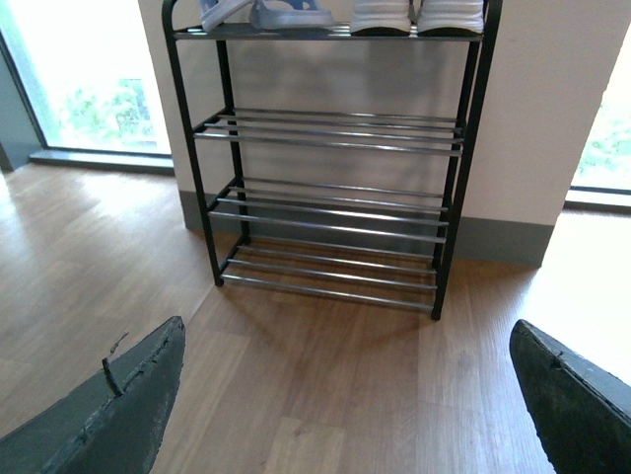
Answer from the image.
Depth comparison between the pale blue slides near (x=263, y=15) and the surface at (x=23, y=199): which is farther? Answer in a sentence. Looking at the pale blue slides near (x=263, y=15) and the surface at (x=23, y=199), the one further back is the surface at (x=23, y=199).
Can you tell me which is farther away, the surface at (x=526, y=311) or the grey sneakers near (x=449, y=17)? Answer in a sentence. Comparing the surface at (x=526, y=311) with the grey sneakers near (x=449, y=17), the object at greater depth is the surface at (x=526, y=311).
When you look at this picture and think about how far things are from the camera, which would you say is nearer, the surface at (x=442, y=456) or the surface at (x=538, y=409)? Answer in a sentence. Between the surface at (x=538, y=409) and the surface at (x=442, y=456), the nearer to the camera turns out to be the surface at (x=538, y=409).
